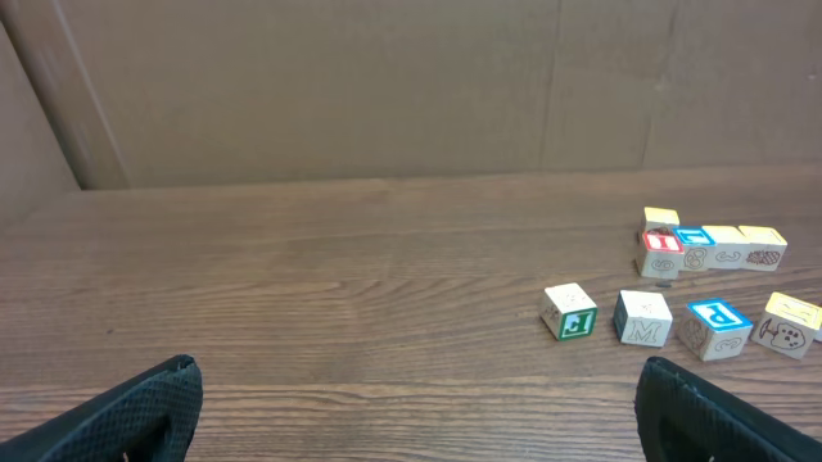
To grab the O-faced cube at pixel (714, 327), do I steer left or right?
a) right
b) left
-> a
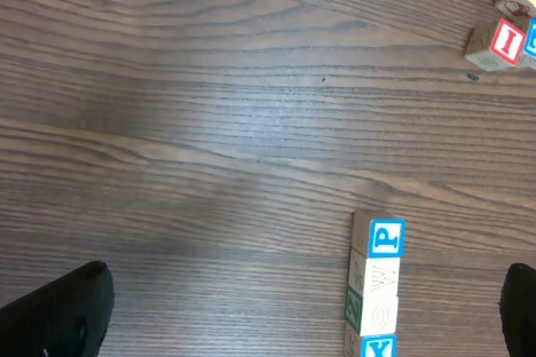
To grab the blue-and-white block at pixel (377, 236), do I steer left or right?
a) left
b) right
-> b
